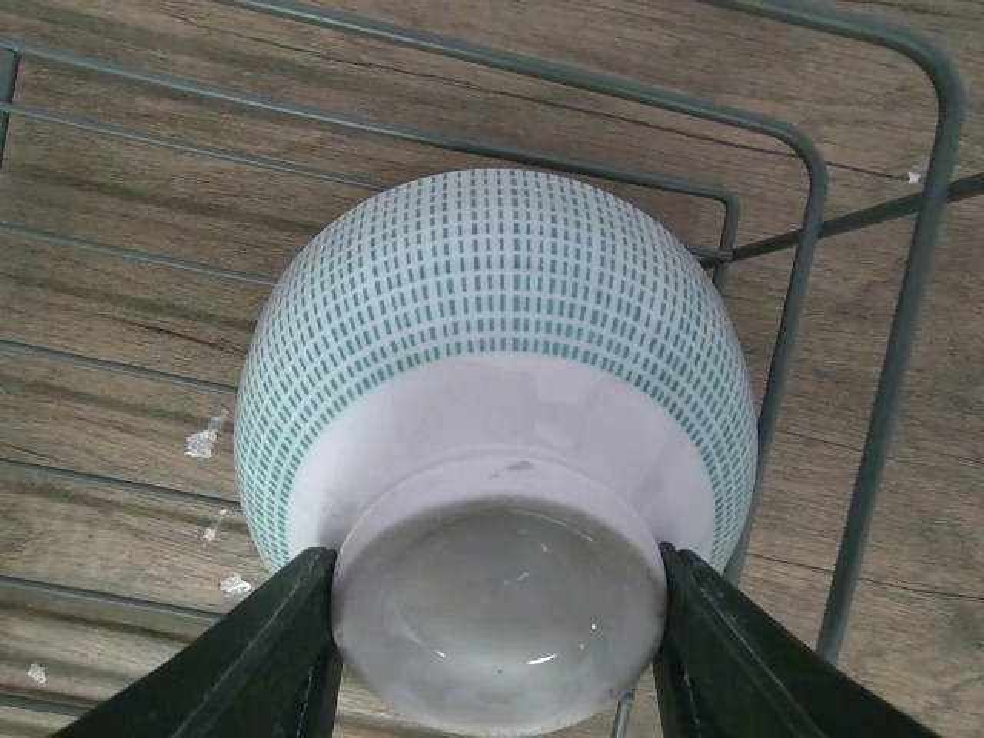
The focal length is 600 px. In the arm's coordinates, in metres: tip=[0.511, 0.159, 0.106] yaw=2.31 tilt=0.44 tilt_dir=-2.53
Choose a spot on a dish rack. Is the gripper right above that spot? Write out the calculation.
Dish rack: pixel (927, 203)
Going straight down, the gripper lands at: (499, 585)
Error right in the image ≈ 0.074 m
Error up in the image ≈ 0.064 m
Image right, in the arm's axes = (cos(yaw), sin(yaw)) = (cos(2.31), sin(2.31)) = (-0.674, 0.739)
Image up, in the arm's axes = (-sin(yaw), cos(yaw)) = (-0.739, -0.674)
Move = error right × image right + error up × image up = 0.074 × (-0.674, 0.739) + 0.064 × (-0.739, -0.674) = (-0.097, 0.012) m
Goal = tip + move = (0.511, 0.159) + (-0.097, 0.012) = (0.414, 0.171) m
Distance to move = √((-0.097)² + 0.012²) = 0.098 m
Lined up (within 0.02 m)? 0.098 ≥ 0.02, so no
